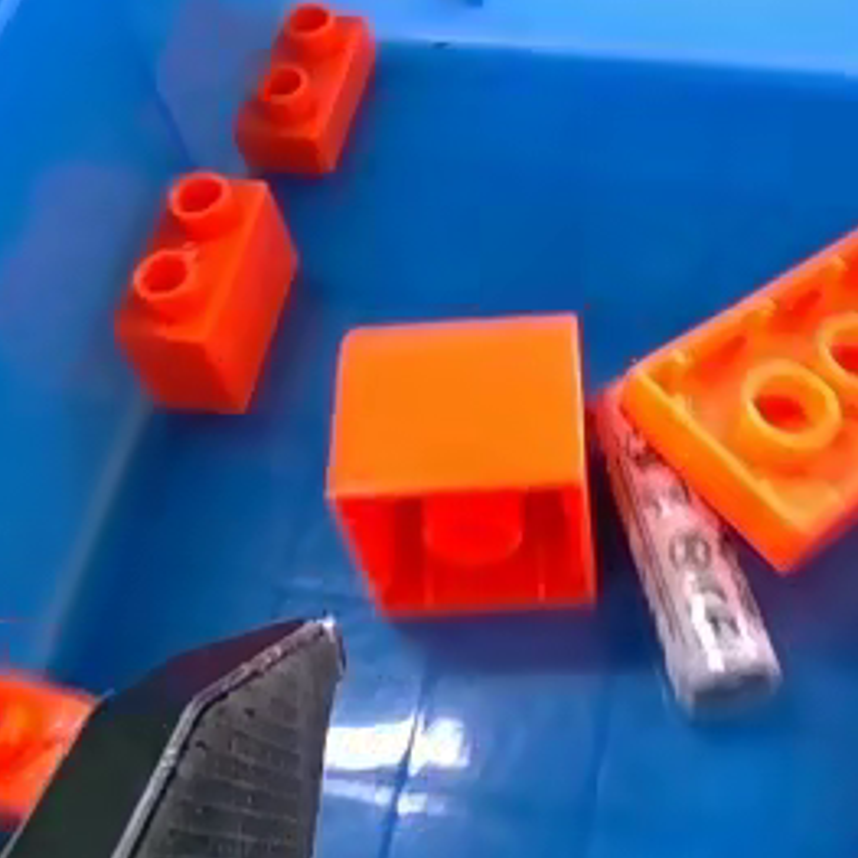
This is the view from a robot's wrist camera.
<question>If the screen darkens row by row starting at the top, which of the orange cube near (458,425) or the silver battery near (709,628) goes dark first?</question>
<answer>the orange cube</answer>
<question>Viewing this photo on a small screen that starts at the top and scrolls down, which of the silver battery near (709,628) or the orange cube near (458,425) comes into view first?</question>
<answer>the orange cube</answer>
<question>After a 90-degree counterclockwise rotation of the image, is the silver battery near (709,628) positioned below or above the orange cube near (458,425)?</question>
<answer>above</answer>
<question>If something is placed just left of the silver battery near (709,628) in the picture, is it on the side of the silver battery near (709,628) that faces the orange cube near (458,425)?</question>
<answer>yes</answer>
